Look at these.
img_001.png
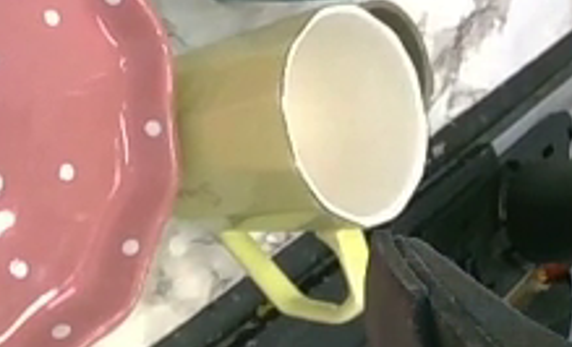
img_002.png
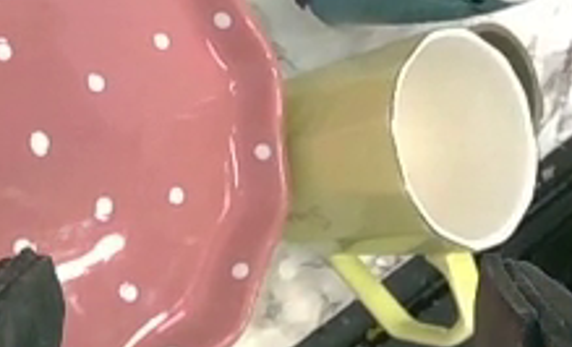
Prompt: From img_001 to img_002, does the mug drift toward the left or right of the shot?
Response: right

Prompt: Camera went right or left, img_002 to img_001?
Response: right

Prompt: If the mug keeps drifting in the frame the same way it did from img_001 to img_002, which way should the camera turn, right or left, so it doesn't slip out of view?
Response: right

